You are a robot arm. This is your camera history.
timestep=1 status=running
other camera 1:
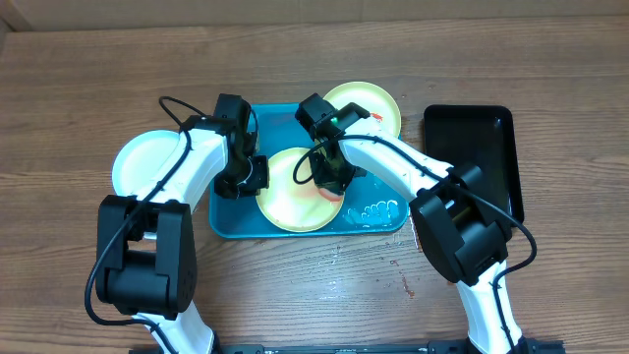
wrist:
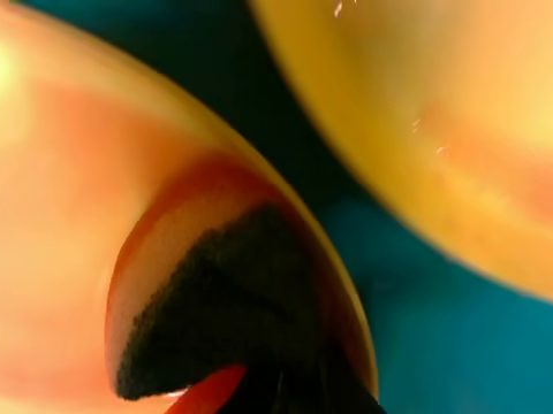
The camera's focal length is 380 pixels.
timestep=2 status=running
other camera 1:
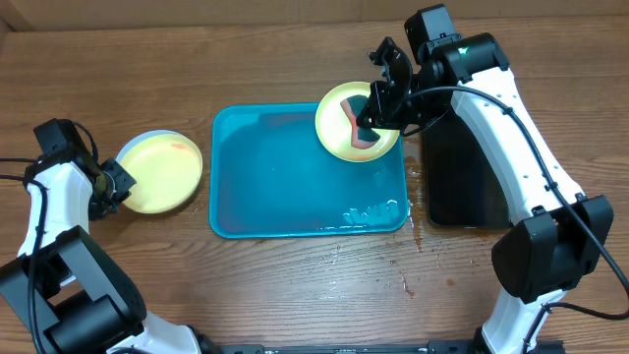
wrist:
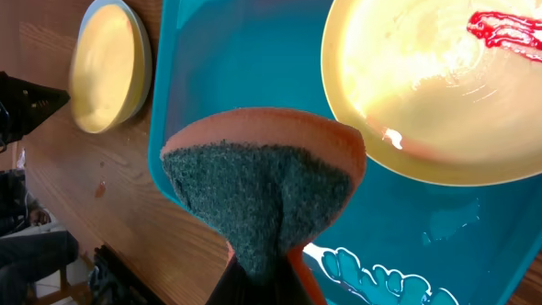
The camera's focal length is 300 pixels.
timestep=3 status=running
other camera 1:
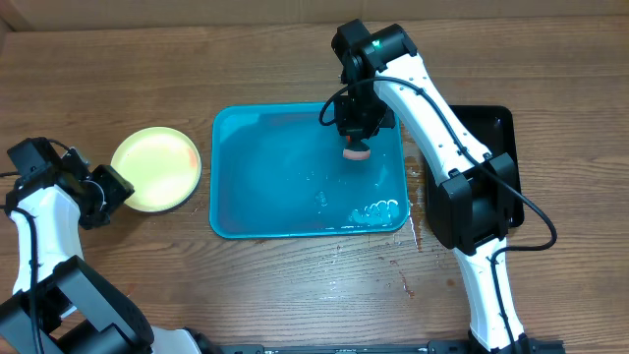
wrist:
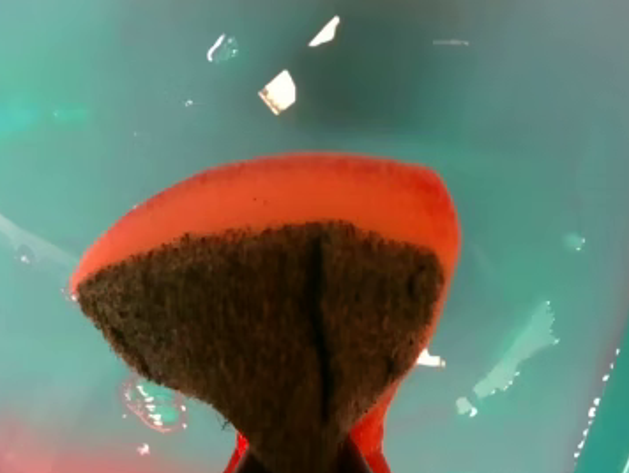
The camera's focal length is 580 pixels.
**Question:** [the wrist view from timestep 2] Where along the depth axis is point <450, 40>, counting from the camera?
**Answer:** approx. 21.3 centimeters

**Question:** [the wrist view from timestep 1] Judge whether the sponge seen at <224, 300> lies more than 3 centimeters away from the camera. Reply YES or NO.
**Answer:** YES

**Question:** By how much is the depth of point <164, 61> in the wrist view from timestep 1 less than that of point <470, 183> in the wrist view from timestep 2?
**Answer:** 13.1 centimeters

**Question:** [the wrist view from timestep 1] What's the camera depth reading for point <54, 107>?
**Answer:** approx. 8.4 centimeters

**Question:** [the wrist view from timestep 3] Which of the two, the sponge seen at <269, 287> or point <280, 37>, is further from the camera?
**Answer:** point <280, 37>

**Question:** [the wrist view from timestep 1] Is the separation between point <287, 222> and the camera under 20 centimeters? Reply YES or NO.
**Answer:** YES

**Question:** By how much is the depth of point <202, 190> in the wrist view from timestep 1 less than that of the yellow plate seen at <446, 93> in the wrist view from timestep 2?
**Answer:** 13.5 centimeters

